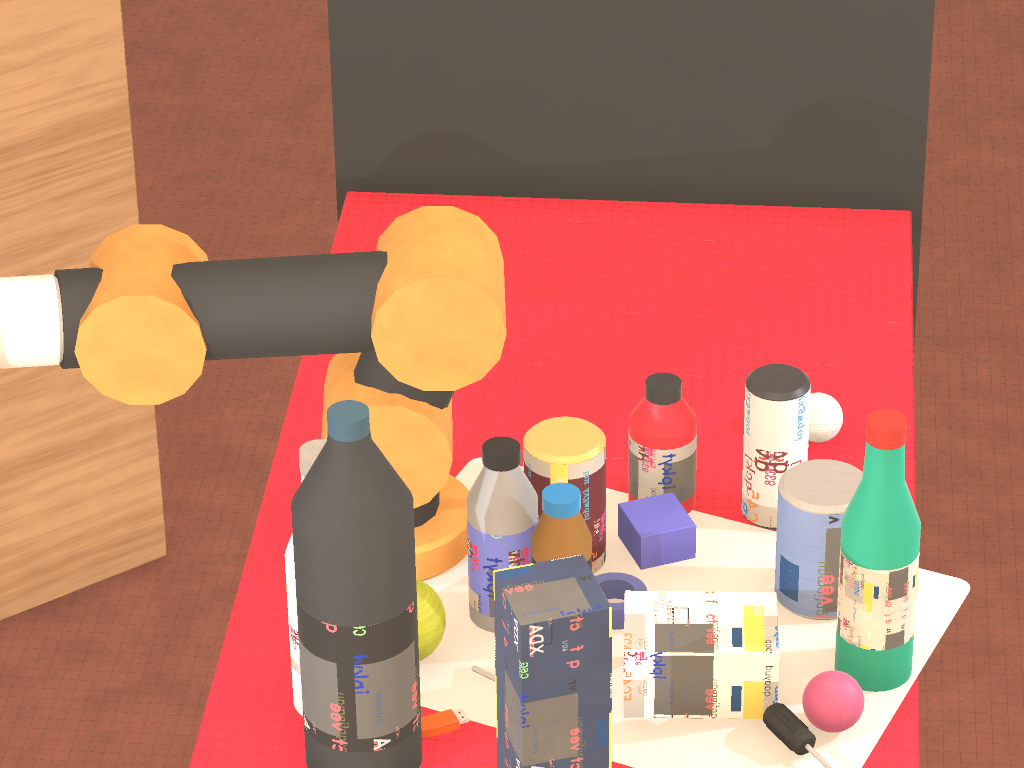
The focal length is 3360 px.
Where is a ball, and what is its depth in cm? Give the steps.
Position in the image: (833, 701)
Endpoints: (811, 679), (854, 722)
Size in pixels = sqrt((854 - 811)**2 + (722 - 679)**2) = 61 px
True size ~ 4.6 cm
Distance = focal length * true size / size in pixels = 3360 * 4.6 / 61 = 253.4 cm
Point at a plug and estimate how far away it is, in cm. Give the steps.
Position in the image: (442, 722)
Endpoints: (421, 728), (466, 715)
Size in pixels = sqrt((466 - 421)**2 + (728 - 715)**2) = 47 px
True size ~ 3.7 cm
Distance = focal length * true size / size in pixels = 3360 * 3.7 / 47 = 264.5 cm
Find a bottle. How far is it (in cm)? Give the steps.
Position in the image: (497, 523)
Endpoints: (467, 534), (531, 534)
Size in pixels = 531 - 467 = 64 px
True size ~ 5.0 cm
Distance = focal length * true size / size in pixels = 3360 * 5.0 / 64 = 262.5 cm
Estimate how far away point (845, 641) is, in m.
2.583
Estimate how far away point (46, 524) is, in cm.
422.8
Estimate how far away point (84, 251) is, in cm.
407.3
